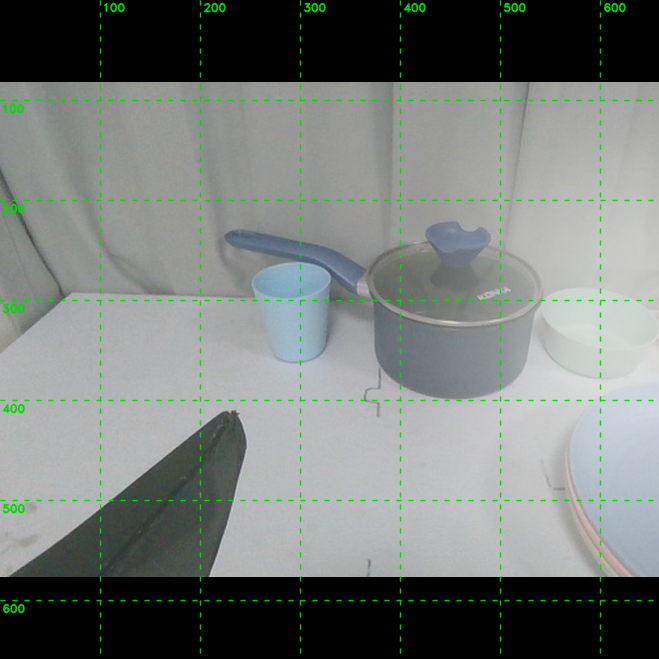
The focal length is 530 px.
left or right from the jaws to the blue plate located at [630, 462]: Right.
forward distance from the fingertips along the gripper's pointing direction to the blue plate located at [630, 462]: 0.22 m.
